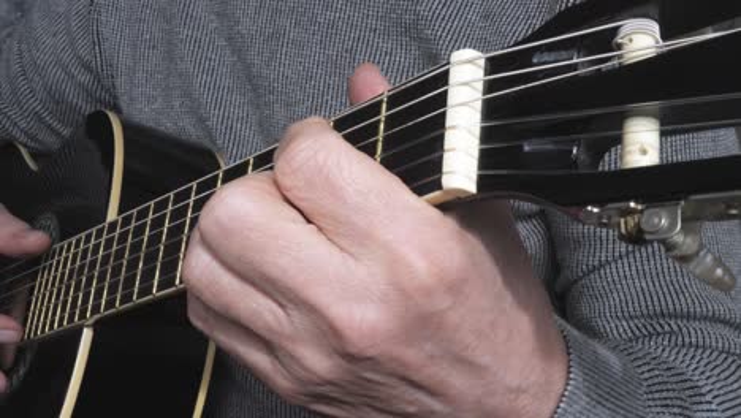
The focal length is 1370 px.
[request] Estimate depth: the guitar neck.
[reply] 67.2 centimetres
